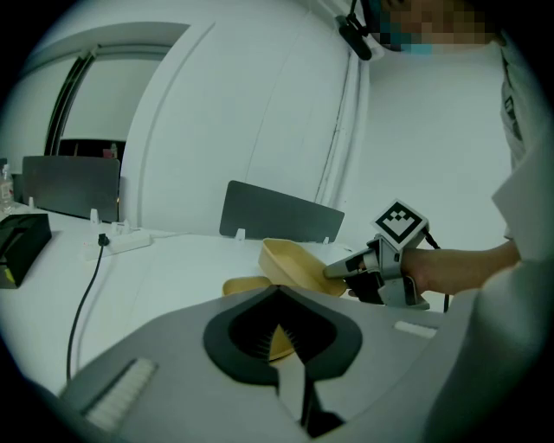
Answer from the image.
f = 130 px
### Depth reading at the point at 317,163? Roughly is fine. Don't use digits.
eighty centimetres

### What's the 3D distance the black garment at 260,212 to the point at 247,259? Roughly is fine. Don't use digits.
not in this picture

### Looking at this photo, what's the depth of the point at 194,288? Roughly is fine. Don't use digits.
twenty-five centimetres

